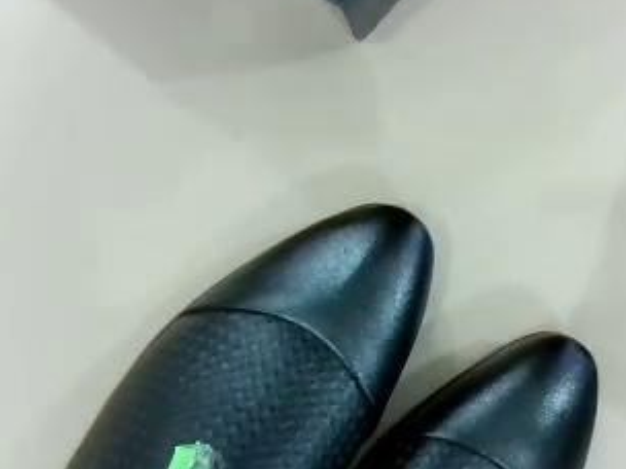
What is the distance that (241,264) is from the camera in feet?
1.004

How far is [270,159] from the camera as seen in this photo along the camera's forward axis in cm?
31.4

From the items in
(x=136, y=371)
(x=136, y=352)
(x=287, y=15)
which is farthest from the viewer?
(x=287, y=15)

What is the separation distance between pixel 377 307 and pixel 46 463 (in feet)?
0.505

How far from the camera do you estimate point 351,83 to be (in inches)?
12.66

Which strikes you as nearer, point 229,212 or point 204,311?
point 204,311

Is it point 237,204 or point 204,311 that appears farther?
point 237,204

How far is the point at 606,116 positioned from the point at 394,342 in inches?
6.04

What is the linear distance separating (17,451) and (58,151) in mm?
128

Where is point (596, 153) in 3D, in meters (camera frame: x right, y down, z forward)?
(0.128, -0.038, 0.321)

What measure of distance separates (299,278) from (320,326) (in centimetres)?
2.0

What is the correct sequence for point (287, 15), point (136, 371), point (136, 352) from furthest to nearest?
point (287, 15) > point (136, 352) > point (136, 371)

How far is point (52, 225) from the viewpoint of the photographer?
30.6 cm

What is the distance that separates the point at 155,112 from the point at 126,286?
76 millimetres

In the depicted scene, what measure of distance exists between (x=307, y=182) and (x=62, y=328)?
0.120 metres

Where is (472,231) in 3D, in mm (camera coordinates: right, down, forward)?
(68, -1, 312)

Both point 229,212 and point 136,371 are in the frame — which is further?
point 229,212

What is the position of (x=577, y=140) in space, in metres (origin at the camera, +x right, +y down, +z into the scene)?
(0.119, -0.043, 0.322)

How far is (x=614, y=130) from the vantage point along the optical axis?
1.061 feet

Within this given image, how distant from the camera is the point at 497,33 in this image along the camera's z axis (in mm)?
329

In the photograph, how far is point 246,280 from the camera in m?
0.274

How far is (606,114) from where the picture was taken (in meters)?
0.325

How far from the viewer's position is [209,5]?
32.6cm
